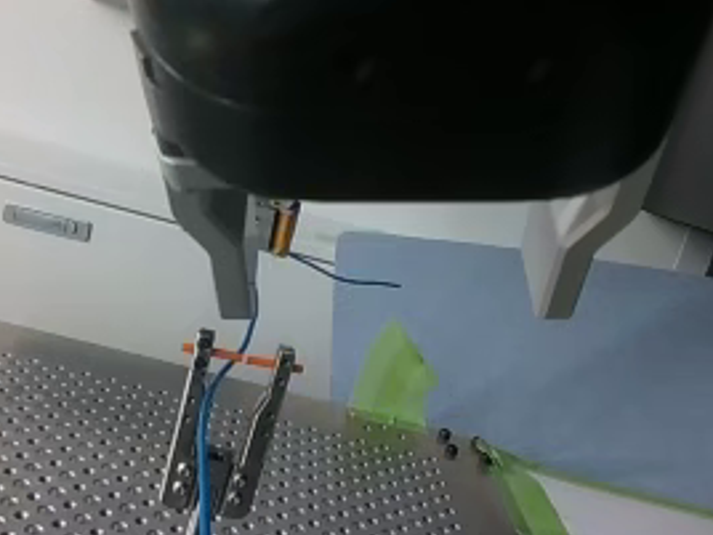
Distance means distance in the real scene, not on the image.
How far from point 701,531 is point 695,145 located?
670 mm

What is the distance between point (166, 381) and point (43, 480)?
0.182 m

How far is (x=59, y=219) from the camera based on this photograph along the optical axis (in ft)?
3.568

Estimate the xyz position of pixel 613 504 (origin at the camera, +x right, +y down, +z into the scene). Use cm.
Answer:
(21.0, 19.4, 66.9)

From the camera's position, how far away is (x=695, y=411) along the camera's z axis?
0.904 meters

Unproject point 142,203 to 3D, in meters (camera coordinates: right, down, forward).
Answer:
(-0.295, -0.088, 1.104)

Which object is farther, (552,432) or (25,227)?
(25,227)

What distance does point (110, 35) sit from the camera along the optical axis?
49.68 inches

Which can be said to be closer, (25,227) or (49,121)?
(25,227)

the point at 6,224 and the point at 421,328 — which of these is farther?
the point at 6,224

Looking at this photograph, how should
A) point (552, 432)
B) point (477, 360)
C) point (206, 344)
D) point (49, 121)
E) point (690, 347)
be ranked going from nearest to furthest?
point (206, 344) → point (552, 432) → point (477, 360) → point (690, 347) → point (49, 121)

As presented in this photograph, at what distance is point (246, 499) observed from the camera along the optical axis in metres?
0.284

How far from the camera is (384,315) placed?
3.162ft

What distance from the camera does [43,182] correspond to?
1.079 m

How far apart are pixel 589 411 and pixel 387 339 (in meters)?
0.294

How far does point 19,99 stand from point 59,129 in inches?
2.92

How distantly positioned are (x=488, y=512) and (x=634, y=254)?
90.0cm

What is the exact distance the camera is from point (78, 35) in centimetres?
125.8

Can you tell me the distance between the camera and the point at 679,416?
890 millimetres

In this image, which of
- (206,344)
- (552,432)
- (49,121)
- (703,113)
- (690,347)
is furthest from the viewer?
(49,121)

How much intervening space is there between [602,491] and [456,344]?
0.910 ft

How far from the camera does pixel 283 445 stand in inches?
23.45

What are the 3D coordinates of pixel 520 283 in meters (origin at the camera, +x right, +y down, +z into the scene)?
(0.216, 0.021, 1.078)
